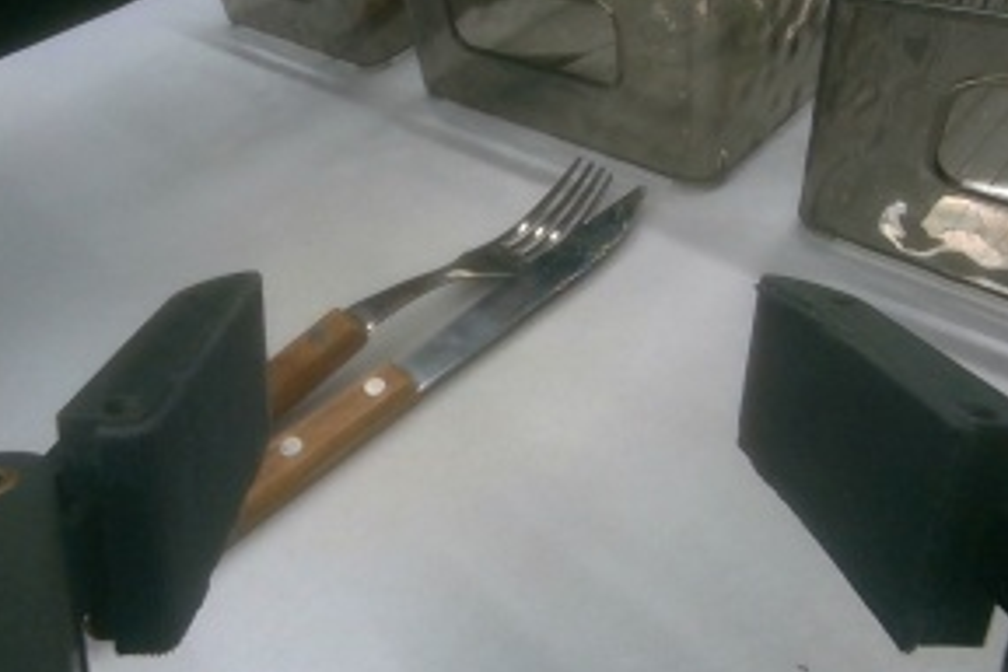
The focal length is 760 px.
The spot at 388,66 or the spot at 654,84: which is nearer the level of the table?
the spot at 388,66

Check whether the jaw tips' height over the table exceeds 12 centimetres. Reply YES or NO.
NO

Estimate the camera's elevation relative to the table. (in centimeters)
approximately 16.4 centimetres

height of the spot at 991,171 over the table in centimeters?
approximately 4.0 centimetres

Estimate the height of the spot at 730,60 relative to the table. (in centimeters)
approximately 4.6 centimetres

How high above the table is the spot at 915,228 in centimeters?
approximately 1.7 centimetres

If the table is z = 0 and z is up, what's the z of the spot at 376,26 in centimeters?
approximately 2.1 centimetres

